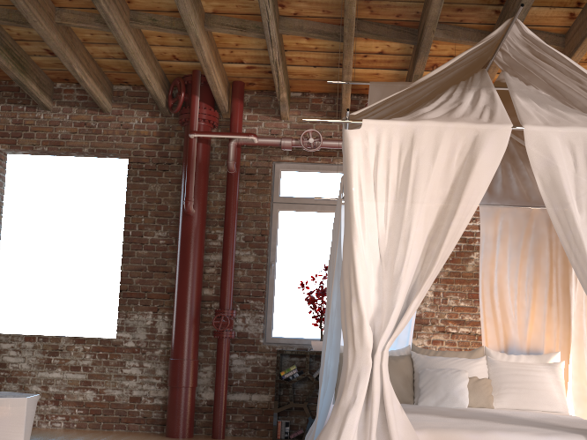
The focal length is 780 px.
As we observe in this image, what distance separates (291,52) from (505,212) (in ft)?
7.58

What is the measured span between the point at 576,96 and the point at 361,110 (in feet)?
4.21

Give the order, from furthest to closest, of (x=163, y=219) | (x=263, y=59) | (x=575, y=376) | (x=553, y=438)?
(x=163, y=219), (x=263, y=59), (x=575, y=376), (x=553, y=438)

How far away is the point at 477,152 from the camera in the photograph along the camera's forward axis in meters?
4.01

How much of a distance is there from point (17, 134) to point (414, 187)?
5159mm

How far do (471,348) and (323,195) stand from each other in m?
2.08

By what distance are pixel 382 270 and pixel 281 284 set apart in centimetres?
361

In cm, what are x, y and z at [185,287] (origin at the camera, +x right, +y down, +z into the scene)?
(-100, 62, 723)

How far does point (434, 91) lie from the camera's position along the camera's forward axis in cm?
454

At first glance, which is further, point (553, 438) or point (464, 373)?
point (464, 373)

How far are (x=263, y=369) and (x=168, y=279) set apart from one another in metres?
1.27

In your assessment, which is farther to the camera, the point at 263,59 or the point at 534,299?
the point at 263,59

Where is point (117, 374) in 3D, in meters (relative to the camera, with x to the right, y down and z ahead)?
(-1.68, 1.48, 7.46)

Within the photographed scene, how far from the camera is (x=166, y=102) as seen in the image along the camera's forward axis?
300 inches

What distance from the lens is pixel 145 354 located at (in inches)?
294

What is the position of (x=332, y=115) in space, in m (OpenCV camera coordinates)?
(0.38, -1.02, 7.74)

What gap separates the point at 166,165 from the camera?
7754mm

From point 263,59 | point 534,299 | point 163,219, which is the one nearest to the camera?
point 534,299

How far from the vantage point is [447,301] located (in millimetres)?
7386

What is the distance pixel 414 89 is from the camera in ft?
14.2

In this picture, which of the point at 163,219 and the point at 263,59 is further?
the point at 163,219

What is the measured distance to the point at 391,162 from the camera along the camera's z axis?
13.3ft

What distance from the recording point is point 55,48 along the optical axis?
6.42m
